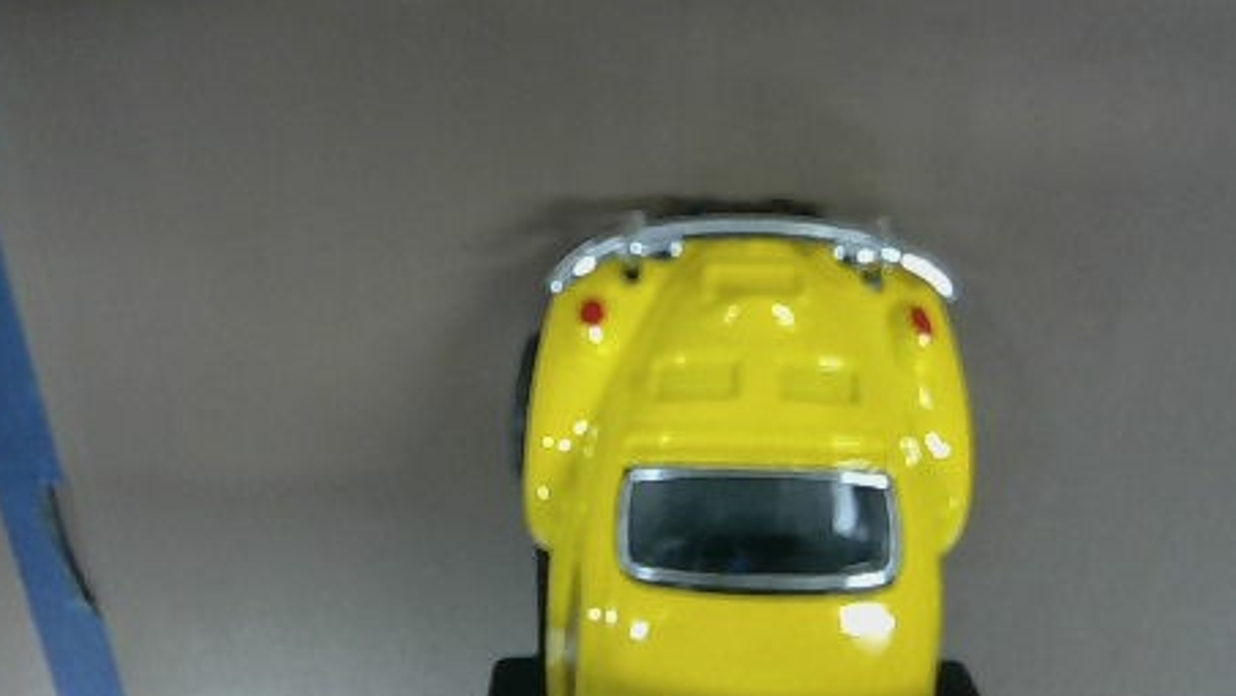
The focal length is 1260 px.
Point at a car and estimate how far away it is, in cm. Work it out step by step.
Position in the image: (743, 413)
Opposite edges: (544, 573), (939, 573)
Size in pixels = 939 − 544 = 395 px
True size ≈ 4.1 cm
Distance = focal length × true size / size in pixels = 1260 × 4.1 / 395 = 13.1 cm
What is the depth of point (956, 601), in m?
0.167
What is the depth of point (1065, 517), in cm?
15.8
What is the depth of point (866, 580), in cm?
12.3
